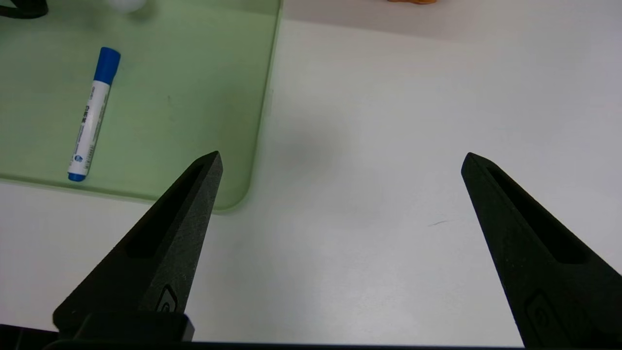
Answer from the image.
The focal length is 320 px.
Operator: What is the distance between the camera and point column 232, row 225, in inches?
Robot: Around 13.0 in
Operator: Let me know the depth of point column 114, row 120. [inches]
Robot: Around 13.4 in
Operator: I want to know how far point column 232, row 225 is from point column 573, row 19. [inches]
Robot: Around 17.8 in
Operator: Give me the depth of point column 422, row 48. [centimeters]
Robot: Around 35.6 cm
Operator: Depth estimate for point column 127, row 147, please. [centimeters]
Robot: Around 33.7 cm
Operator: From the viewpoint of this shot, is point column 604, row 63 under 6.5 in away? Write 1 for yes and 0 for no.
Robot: 0
